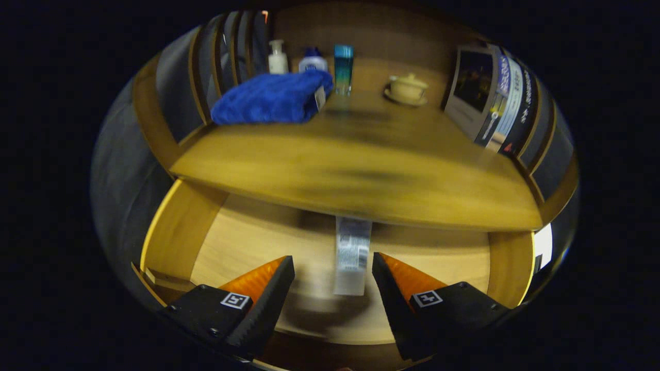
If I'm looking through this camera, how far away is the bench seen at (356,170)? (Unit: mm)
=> 148 millimeters
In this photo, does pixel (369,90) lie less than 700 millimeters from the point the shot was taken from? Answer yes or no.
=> Yes
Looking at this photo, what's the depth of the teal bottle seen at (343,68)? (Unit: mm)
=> 261 millimeters
